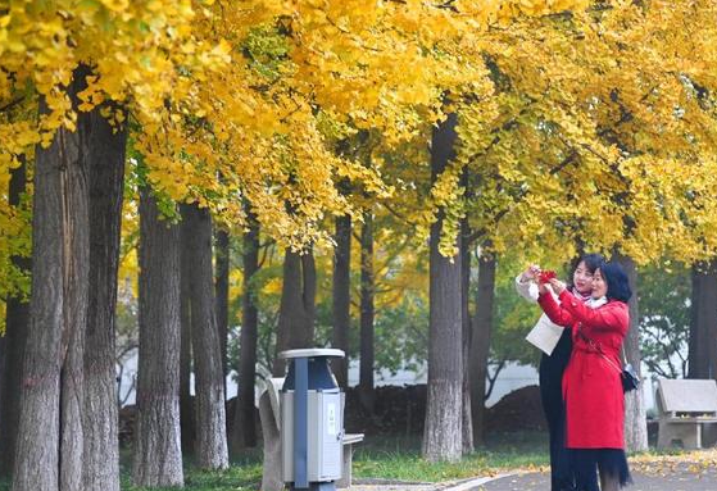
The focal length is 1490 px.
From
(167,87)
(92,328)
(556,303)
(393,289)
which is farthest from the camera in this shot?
(393,289)

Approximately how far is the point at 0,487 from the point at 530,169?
7901 mm

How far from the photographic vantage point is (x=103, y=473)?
43.3ft

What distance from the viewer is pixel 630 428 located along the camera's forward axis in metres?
21.3

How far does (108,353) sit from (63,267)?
221 cm

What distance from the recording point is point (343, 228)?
2653 cm

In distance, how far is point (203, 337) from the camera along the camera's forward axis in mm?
19875

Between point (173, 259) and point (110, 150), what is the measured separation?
3.82 meters

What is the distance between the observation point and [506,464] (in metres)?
18.6

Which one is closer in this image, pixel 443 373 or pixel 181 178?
pixel 181 178

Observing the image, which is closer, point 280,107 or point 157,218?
point 280,107

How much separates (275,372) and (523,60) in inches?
382

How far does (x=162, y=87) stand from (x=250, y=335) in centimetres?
2091

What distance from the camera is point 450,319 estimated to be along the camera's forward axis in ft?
65.0

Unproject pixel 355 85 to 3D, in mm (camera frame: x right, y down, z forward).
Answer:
(-18, -1141, 10613)

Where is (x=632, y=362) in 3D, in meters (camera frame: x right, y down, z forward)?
(3.99, 1.70, 21.60)

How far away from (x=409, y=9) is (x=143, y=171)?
5947 mm

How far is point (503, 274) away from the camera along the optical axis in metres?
35.8

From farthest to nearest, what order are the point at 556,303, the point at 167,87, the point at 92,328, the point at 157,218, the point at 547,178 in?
the point at 547,178 > the point at 157,218 > the point at 92,328 > the point at 556,303 > the point at 167,87

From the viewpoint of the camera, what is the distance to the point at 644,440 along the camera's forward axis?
21489 mm

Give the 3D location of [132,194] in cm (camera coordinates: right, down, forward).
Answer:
(-281, -64, 1861)

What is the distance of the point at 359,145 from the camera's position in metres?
21.6

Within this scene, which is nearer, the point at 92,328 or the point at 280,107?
the point at 280,107
